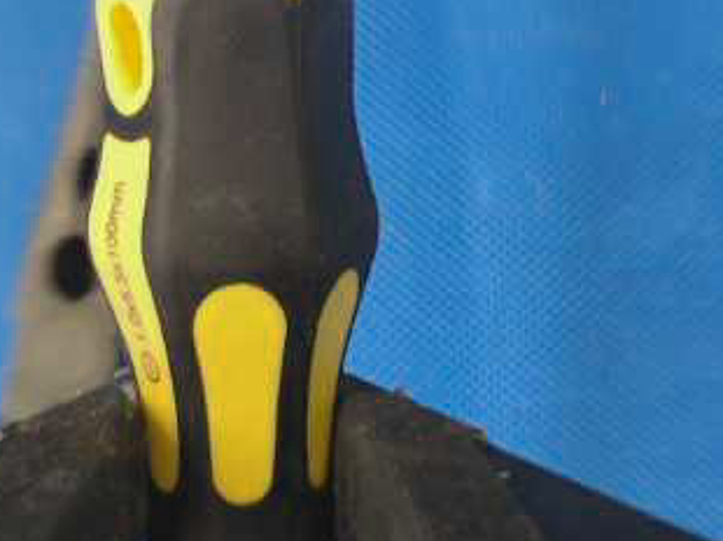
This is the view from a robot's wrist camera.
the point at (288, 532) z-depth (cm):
13
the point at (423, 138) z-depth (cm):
24
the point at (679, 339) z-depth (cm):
23
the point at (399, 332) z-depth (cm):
24
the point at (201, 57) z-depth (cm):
12
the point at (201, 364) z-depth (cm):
12
